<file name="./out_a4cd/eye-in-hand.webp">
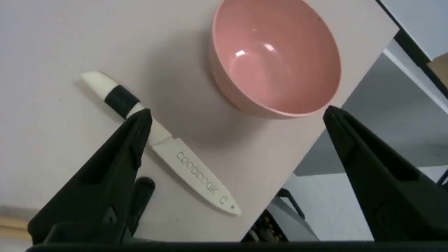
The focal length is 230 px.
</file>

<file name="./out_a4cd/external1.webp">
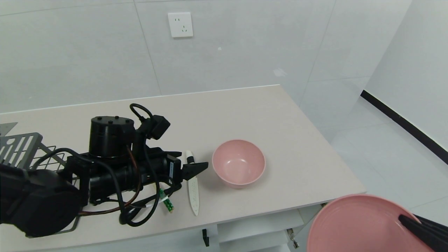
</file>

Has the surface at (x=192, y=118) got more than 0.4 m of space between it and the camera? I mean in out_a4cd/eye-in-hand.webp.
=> no
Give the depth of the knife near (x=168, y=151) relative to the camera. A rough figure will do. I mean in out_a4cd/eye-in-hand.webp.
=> 0.23 m
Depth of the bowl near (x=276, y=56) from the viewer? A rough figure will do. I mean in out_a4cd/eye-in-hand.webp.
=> 0.30 m
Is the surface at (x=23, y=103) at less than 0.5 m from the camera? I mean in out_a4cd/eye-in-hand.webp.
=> yes
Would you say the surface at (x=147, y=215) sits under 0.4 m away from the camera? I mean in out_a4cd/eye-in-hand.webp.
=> yes
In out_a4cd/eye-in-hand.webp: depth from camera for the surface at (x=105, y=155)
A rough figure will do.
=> 0.09 m
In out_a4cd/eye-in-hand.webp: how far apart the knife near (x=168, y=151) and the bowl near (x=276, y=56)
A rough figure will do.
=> 0.18 m
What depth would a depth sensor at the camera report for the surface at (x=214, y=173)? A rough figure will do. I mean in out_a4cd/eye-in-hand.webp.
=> 0.25 m
